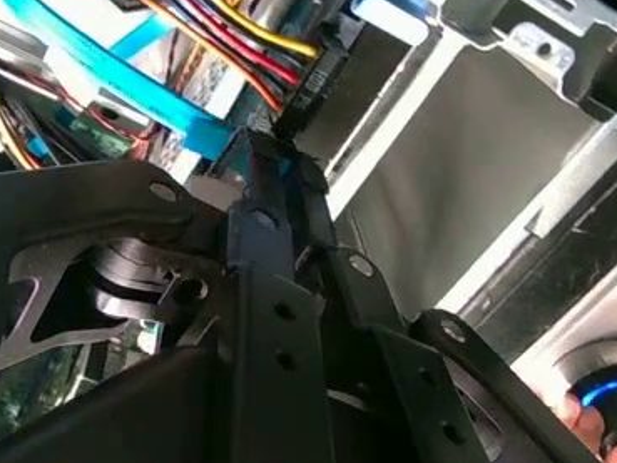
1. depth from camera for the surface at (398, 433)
8.6 centimetres
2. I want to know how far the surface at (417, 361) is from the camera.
9.8 centimetres
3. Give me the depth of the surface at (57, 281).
9.3 centimetres
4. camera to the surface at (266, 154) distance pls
14.0 centimetres
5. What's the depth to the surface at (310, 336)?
8.9 centimetres
